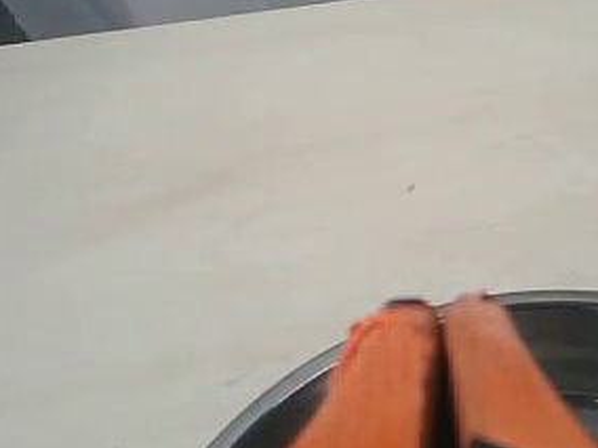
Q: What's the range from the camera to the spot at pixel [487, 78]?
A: Around 54 cm.
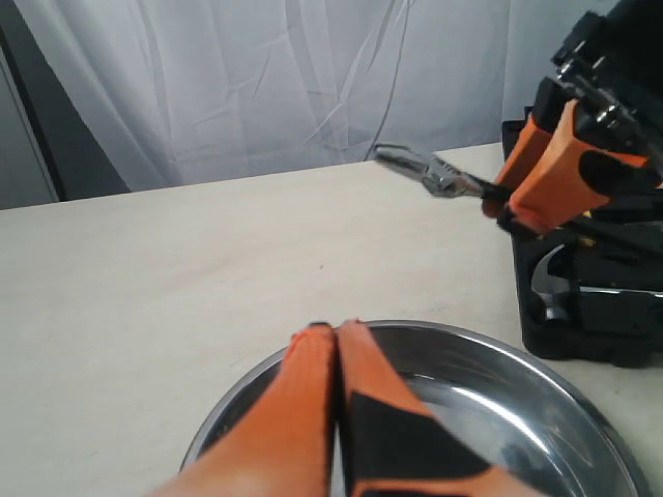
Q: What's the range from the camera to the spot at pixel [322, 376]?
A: Around 9 cm.
